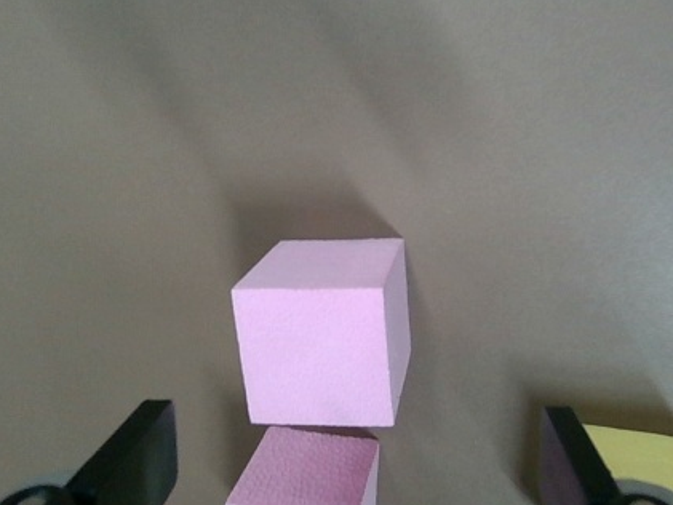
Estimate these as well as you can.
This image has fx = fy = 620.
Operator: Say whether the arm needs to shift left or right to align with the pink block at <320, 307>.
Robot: Left.
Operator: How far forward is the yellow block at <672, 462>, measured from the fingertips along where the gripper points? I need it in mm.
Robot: 108mm.
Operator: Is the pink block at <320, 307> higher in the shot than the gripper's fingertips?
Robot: Yes.
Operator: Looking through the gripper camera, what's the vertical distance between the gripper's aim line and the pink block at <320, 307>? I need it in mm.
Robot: 15mm up.
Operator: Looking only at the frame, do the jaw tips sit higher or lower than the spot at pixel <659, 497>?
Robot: Higher.
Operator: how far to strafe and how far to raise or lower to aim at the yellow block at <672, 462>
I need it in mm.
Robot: 134mm right and 65mm down.
